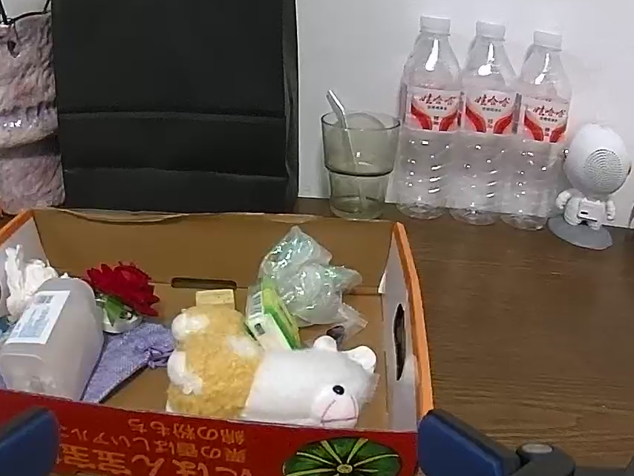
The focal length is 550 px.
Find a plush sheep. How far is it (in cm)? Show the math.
Pixel: (220, 371)
Edges: (170, 357), (374, 376)
Apparent size = sqrt((374 - 170)^2 + (376 - 357)^2) = 205 px
Real size: about 12.4 cm
Distance = focal length * real size / apparent size = 550 * 12.4 / 205 = 33.3 cm
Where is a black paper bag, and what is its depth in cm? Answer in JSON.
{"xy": [174, 33], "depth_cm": 50.2}
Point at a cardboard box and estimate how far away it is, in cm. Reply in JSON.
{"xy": [128, 439], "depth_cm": 27.5}
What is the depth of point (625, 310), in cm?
43.4
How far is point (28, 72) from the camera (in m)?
0.560
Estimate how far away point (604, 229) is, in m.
0.560
